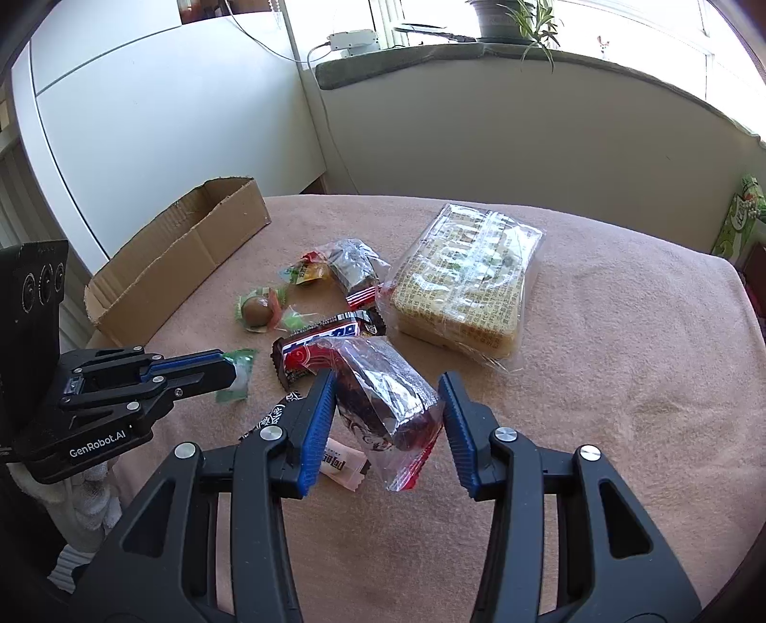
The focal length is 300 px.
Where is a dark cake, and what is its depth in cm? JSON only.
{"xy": [383, 398], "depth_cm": 9.5}
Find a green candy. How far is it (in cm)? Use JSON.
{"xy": [242, 376], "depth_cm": 16.2}
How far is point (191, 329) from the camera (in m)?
0.24
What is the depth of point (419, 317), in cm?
17.1
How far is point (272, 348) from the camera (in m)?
0.21
